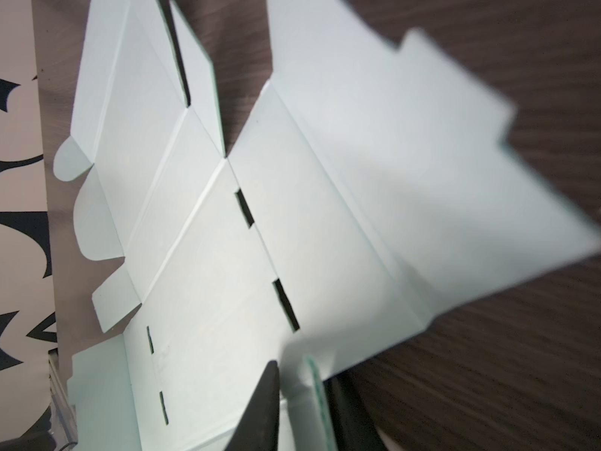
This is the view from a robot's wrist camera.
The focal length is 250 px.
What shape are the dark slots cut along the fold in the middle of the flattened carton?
They are narrow, elongated rectangles.
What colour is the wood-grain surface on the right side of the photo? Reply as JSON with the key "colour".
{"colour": "dark brown"}
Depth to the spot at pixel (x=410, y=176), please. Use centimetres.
6.5
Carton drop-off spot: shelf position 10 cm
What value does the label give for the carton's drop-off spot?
The label gives a shelf position of 10 cm.
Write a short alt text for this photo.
A pale, unfolded carton with flaps and slots lies on a wood-grain surface, with dark gripper fingers at the bottom edge.
